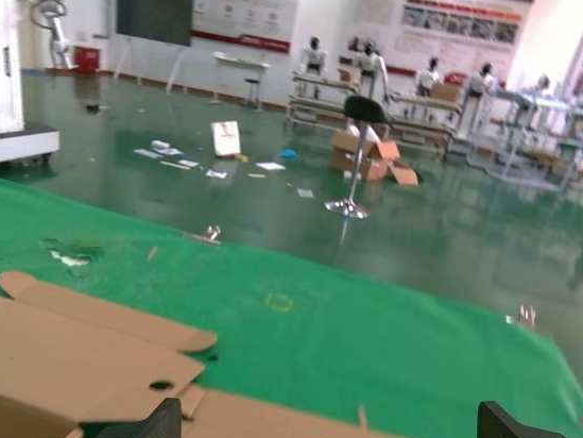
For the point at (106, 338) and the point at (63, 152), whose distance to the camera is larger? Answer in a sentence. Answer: Of the point at (106, 338) and the point at (63, 152), the one sitting further away is the point at (63, 152).
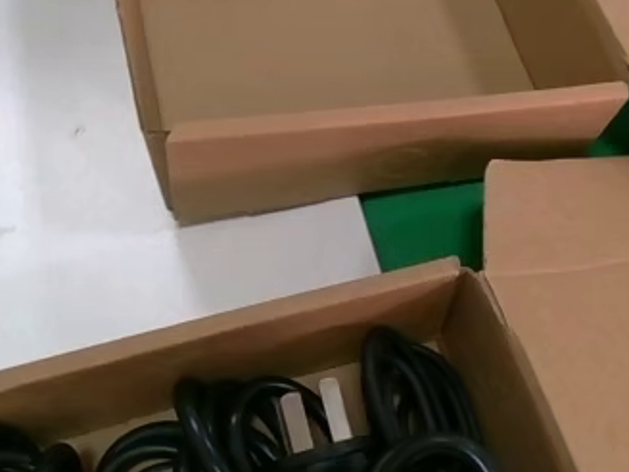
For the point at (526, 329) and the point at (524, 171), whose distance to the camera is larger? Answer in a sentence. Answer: Of the point at (526, 329) and the point at (524, 171), the one sitting further away is the point at (524, 171).
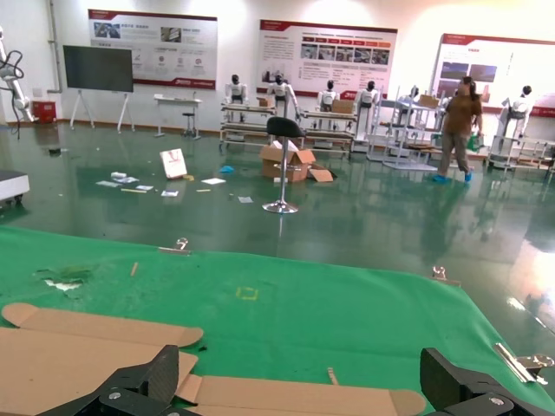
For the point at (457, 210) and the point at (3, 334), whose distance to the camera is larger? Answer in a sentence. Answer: Of the point at (457, 210) and the point at (3, 334), the one sitting further away is the point at (457, 210).
